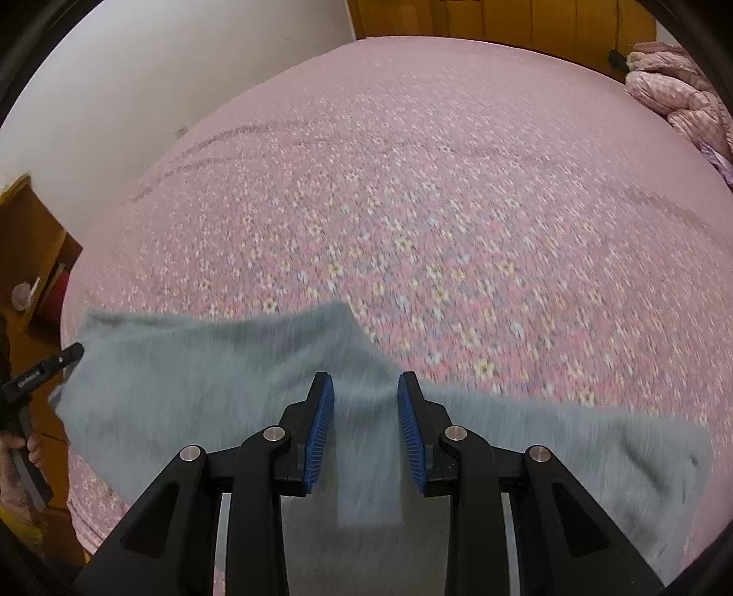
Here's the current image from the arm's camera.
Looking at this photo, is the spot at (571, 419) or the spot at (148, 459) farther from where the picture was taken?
The spot at (148, 459).
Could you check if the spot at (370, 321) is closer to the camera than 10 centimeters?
No.
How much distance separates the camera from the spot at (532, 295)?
14.5 centimeters.
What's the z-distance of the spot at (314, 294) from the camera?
17.1 centimeters.
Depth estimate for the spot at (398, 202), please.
20.2 centimeters.
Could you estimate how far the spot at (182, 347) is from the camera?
16.5 centimeters.
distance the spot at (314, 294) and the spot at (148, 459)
16.9 centimeters.
